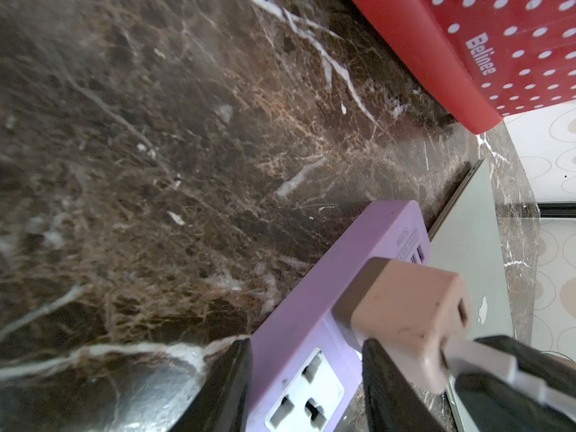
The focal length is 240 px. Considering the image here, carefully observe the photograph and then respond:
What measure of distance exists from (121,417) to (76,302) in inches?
1.76

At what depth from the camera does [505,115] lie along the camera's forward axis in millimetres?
232

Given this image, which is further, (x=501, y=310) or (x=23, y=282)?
(x=501, y=310)

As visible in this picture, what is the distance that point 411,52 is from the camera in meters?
0.16

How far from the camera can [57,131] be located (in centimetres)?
8.4

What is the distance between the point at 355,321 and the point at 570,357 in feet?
2.68

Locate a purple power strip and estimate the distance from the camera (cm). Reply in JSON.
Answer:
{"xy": [298, 337], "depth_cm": 10.8}

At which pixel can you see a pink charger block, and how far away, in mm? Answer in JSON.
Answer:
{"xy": [410, 310], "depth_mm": 91}

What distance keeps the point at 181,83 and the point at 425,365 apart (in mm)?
137

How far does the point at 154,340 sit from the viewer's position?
0.330 ft

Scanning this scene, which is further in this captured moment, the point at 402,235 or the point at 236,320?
the point at 402,235

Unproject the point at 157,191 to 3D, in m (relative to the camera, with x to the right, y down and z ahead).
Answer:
(-0.051, -0.009, 0.100)

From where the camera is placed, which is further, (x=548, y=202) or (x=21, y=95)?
(x=548, y=202)

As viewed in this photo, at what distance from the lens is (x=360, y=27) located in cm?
16.9

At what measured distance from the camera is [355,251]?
0.14 m

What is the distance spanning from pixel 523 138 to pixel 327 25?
1.816 ft

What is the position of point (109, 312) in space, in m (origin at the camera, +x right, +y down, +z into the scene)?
(-0.064, 0.033, 0.092)

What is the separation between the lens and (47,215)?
0.272 feet

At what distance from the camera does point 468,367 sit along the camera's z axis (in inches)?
2.87
